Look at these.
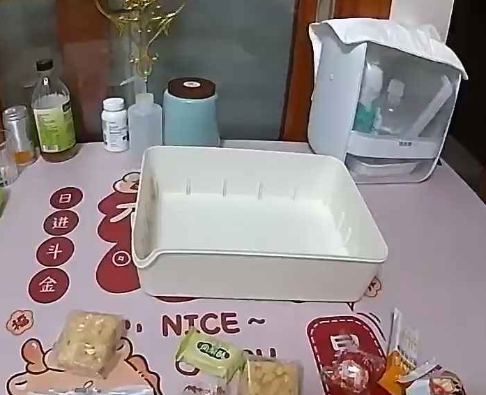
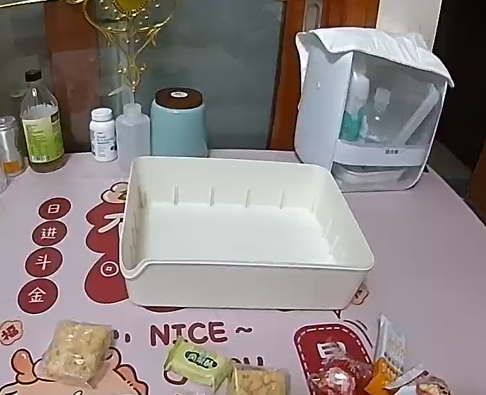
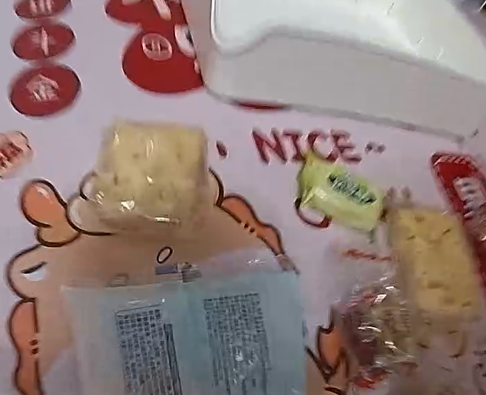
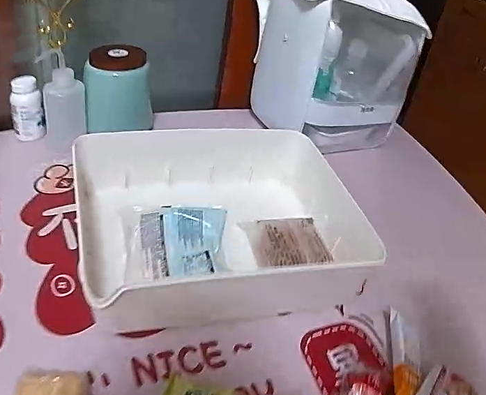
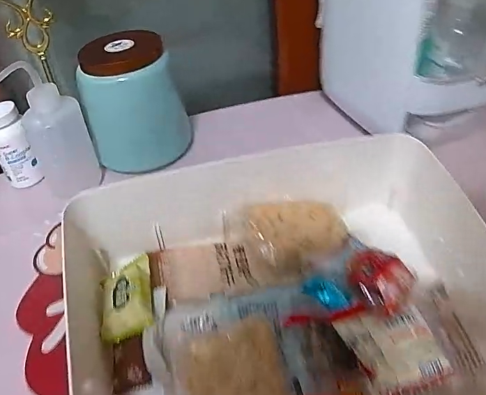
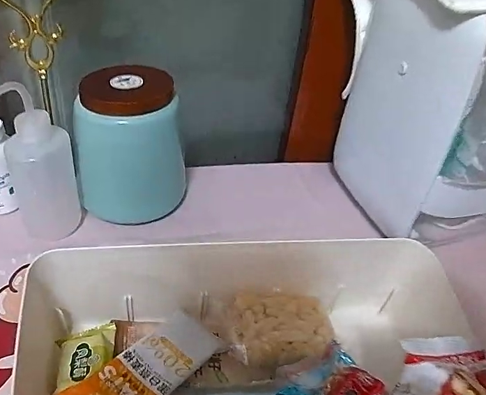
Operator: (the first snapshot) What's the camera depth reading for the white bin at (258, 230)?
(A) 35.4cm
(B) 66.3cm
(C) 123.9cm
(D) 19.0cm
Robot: (B)
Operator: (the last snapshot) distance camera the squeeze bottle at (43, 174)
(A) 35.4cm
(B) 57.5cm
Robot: (A)
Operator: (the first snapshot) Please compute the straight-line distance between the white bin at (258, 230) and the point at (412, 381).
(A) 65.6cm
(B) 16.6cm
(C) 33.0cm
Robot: (C)
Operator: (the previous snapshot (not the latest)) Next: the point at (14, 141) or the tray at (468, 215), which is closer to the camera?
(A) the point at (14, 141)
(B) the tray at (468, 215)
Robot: (B)
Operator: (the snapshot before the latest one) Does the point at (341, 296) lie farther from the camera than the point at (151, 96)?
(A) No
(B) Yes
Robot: (A)
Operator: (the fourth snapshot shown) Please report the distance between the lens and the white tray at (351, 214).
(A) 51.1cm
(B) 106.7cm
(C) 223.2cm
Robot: (A)
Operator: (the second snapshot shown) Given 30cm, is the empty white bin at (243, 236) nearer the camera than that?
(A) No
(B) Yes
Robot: (A)
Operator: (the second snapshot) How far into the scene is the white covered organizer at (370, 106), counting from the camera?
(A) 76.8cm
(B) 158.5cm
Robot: (A)
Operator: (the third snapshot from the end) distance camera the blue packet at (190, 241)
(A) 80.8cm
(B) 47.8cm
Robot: (B)
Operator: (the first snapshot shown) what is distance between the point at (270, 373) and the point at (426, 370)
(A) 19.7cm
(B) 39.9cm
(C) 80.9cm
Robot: (A)
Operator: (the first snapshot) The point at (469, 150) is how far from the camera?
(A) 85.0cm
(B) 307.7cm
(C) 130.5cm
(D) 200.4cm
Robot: (B)
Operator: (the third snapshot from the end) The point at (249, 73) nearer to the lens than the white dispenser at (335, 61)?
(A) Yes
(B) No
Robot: (B)
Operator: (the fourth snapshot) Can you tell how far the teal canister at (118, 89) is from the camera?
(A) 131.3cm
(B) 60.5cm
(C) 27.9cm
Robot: (B)
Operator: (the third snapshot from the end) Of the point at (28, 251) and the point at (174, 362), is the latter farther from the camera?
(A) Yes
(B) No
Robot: (B)
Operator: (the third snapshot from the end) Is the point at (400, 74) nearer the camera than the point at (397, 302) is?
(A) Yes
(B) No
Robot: (B)
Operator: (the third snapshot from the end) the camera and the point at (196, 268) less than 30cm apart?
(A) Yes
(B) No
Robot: (B)
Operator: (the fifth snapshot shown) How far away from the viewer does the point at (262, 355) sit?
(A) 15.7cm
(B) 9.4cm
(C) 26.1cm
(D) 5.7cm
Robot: (C)
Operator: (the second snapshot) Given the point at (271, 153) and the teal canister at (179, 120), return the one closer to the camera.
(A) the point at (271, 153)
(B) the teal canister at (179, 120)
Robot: (B)
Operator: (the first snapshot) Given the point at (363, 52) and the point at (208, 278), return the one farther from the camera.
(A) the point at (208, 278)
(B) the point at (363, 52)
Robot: (B)
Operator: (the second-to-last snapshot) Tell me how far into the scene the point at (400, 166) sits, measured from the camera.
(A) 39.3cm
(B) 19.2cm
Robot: (A)
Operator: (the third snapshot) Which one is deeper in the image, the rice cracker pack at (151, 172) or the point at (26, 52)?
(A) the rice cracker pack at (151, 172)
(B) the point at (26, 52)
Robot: (B)
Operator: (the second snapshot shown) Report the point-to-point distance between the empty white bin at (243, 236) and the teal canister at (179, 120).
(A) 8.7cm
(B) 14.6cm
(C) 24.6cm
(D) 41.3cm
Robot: (C)
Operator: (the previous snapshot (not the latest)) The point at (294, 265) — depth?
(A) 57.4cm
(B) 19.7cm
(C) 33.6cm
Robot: (C)
